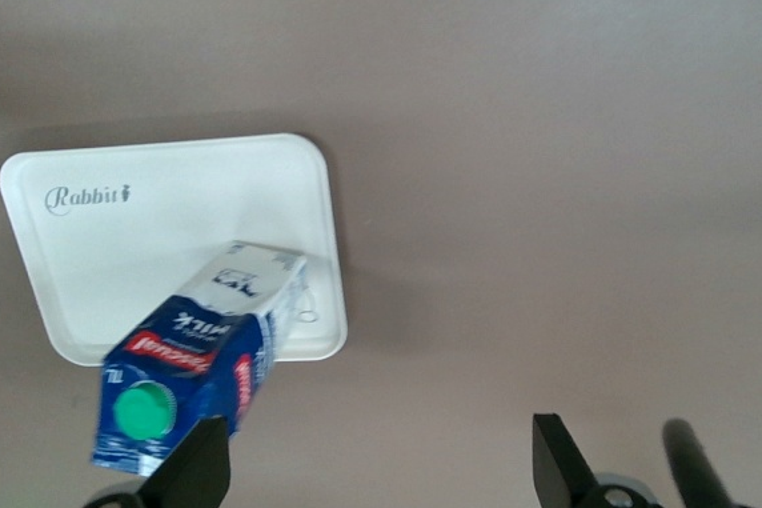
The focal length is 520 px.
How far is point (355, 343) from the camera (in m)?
0.508
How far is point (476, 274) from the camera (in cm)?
47.6
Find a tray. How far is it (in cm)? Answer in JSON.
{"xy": [147, 220], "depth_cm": 47.9}
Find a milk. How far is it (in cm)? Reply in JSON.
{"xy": [199, 339], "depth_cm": 34.2}
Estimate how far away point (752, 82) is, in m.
0.408
